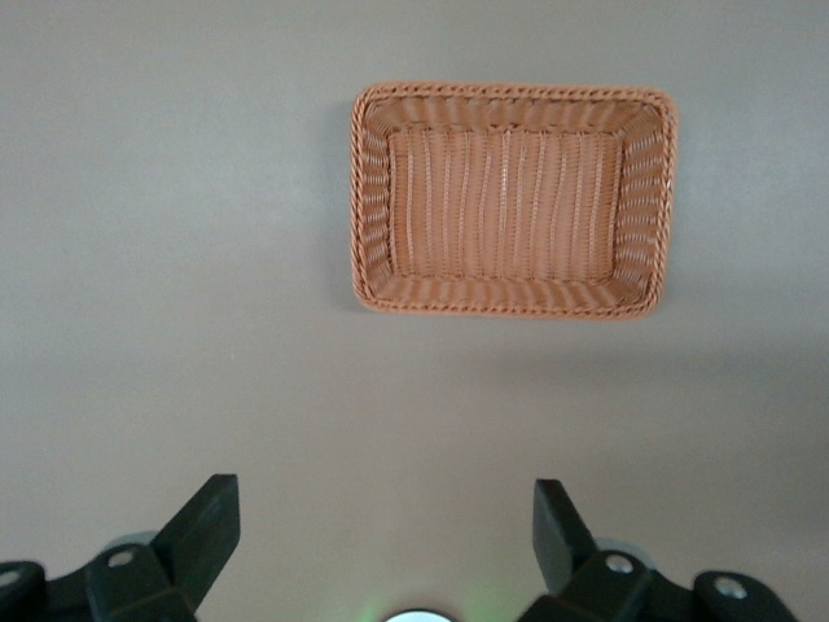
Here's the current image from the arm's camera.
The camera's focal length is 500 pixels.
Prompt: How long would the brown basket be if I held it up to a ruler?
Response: 13.5 inches

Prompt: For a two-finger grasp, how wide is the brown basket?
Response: 9.6 inches

